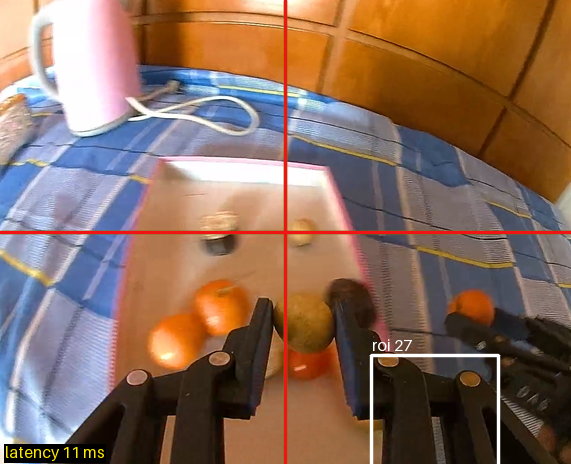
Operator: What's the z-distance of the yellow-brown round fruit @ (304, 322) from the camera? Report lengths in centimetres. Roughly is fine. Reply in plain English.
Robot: Relative to the camera, the yellow-brown round fruit @ (304, 322) sits at a depth of 11 cm.
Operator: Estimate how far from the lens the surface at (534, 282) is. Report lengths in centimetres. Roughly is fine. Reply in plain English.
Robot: The surface at (534, 282) has a depth from the camera of 29 cm.
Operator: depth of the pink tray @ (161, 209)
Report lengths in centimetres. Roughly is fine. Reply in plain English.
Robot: The distance from the camera to the pink tray @ (161, 209) is 25 cm.
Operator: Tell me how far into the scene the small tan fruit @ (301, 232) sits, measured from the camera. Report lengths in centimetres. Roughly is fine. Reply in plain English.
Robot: From the lens, the small tan fruit @ (301, 232) is about 25 cm away.
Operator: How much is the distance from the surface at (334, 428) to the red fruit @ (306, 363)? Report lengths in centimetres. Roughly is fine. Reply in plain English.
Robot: The distance separating the surface at (334, 428) and the red fruit @ (306, 363) is roughly 6 cm.
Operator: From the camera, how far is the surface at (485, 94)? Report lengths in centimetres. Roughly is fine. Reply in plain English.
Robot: The distance between the lens and the surface at (485, 94) is 39 cm.
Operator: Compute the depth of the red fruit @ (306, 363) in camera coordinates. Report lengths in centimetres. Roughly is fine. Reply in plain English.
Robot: Relative to the camera, the red fruit @ (306, 363) sits at a depth of 16 cm.
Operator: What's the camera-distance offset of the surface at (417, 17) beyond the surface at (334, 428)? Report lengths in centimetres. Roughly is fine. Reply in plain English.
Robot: How much farther the surface at (417, 17) is than the surface at (334, 428) from the camera: 17 cm.
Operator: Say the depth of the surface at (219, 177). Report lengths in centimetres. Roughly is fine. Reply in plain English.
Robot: The z-distance from the camera to the surface at (219, 177) is 29 cm.
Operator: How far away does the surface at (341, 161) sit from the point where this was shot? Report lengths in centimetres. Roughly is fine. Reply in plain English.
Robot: The surface at (341, 161) has a depth from the camera of 37 cm.
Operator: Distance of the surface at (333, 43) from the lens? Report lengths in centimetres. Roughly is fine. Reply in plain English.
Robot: The surface at (333, 43) appears at a camera distance of 40 cm.
